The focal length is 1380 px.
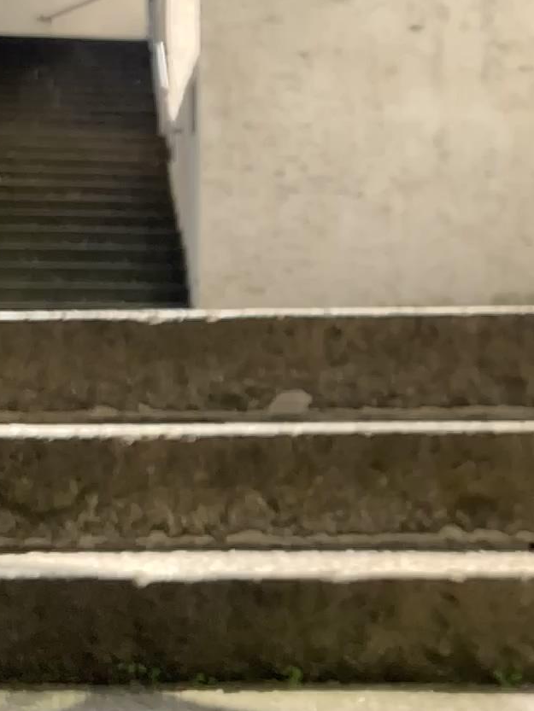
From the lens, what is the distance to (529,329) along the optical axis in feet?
7.47

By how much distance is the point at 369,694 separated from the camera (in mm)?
1704

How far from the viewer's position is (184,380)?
7.65 ft

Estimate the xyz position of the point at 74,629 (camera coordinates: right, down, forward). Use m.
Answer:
(-0.25, 0.35, 1.79)

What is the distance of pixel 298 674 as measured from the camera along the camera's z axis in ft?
5.82

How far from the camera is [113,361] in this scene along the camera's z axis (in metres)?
2.34

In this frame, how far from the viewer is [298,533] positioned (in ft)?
6.66

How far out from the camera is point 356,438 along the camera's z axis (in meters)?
2.06

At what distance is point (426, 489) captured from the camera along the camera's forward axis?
2.04m

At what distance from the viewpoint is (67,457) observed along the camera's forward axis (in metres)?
2.08
